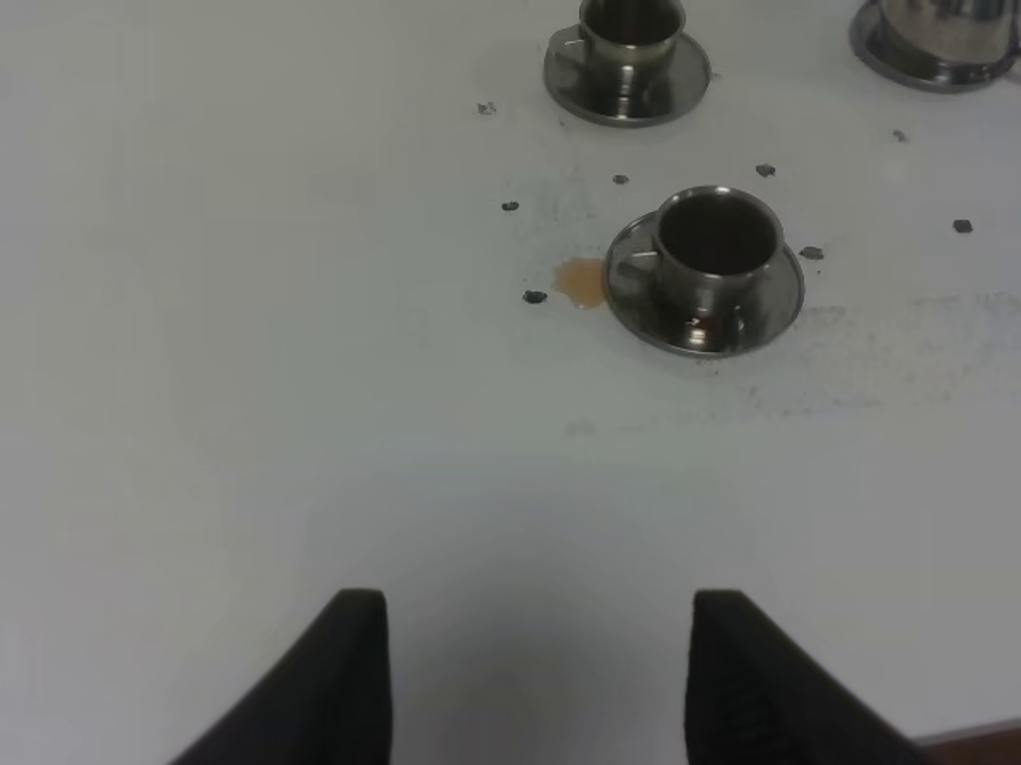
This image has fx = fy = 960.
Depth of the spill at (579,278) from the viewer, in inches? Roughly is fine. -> 18 inches or so.
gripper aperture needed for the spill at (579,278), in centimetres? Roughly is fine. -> I'd put it at 2 centimetres.
